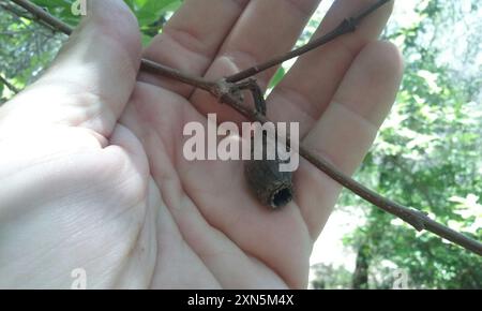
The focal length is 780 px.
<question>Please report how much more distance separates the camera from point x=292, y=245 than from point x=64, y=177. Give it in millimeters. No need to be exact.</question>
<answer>35 millimetres</answer>
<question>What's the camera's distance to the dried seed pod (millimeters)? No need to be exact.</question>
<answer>242 millimetres</answer>
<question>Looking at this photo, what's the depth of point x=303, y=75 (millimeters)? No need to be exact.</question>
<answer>274 millimetres</answer>
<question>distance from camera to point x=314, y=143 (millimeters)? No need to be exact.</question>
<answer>264 millimetres</answer>
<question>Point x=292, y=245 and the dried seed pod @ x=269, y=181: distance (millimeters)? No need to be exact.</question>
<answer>22 millimetres</answer>
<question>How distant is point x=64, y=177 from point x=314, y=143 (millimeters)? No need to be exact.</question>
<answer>90 millimetres</answer>
